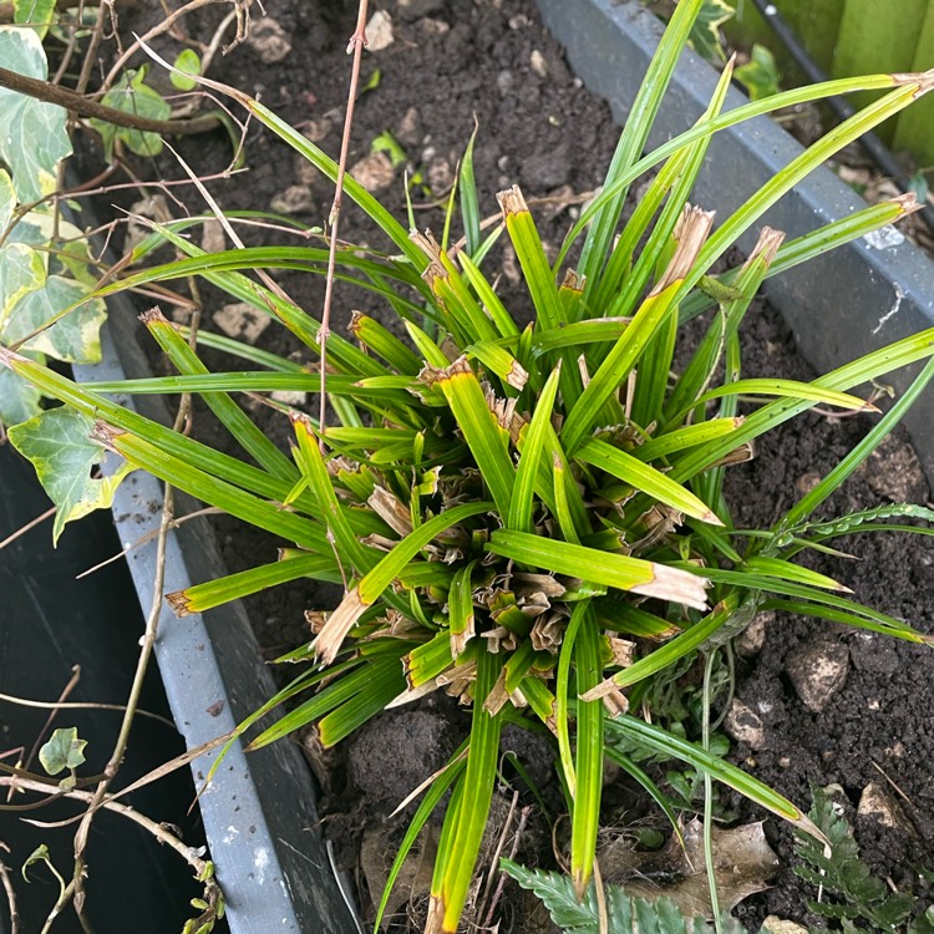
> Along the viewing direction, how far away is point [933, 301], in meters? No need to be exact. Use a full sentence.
The range from the camera to point [933, 301] is 0.62 meters.
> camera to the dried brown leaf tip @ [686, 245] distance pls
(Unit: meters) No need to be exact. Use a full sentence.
From the viewpoint of this photo, the dried brown leaf tip @ [686, 245] is 0.56 meters away.
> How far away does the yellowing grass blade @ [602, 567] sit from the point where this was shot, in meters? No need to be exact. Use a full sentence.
Seen from the camera, the yellowing grass blade @ [602, 567] lies at a depth of 0.49 meters.
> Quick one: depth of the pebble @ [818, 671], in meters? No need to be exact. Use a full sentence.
The image puts the pebble @ [818, 671] at a depth of 0.63 meters.
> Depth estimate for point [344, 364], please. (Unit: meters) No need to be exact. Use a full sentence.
Point [344, 364] lies at roughly 0.64 meters from the camera.
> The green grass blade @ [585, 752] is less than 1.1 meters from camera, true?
yes
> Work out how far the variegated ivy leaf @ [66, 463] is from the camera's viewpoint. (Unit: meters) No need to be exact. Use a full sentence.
The range from the camera to the variegated ivy leaf @ [66, 463] is 0.65 meters.
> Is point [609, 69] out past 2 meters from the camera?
no
